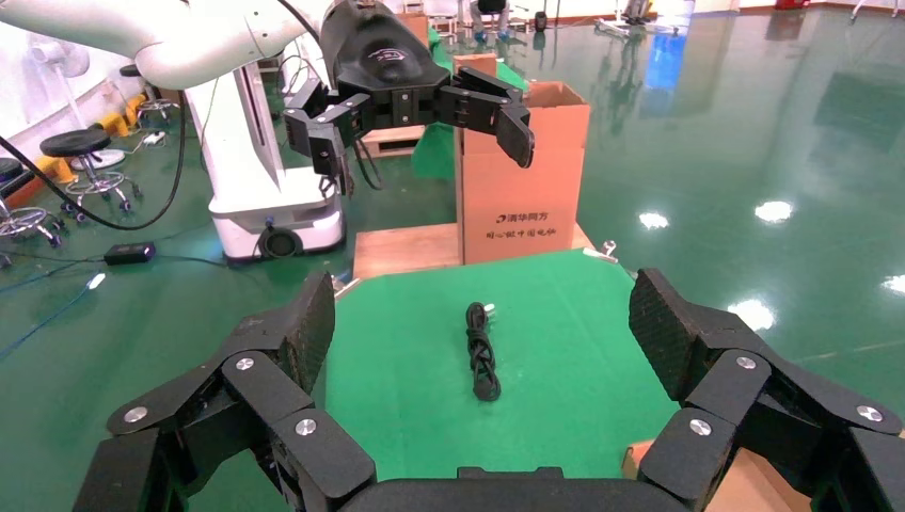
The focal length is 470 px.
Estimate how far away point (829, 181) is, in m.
2.475
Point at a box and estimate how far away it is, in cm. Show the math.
Location: (517, 203)
Edges: (457, 174), (581, 171)
Span in pixels = √((581 - 457)² + (174 - 171)²) = 124 px
Real span ≈ 39.2 cm
Depth = focal length × real span / span in pixels = 470 × 39.2 / 124 = 148.6 cm
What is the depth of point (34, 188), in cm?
295.1
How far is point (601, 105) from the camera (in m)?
3.595
